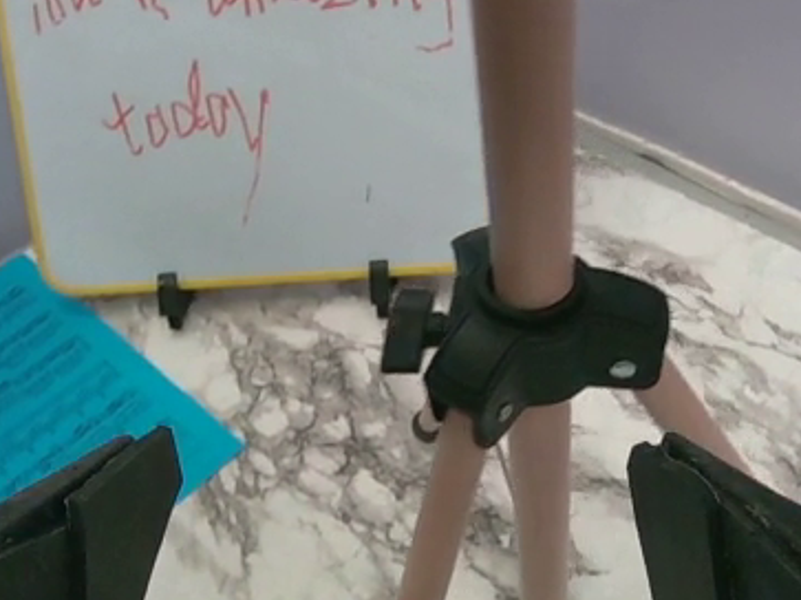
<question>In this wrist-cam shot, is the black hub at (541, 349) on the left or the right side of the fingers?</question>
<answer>Right, judging by the image.</answer>
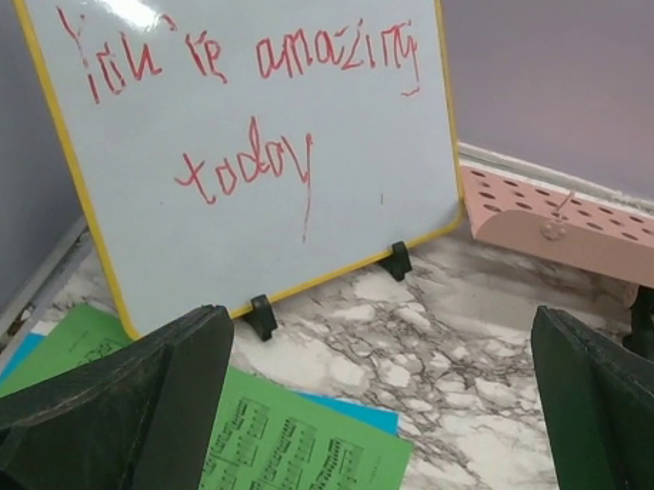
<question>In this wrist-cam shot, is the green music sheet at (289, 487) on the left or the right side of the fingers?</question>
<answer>Left, judging by the image.</answer>
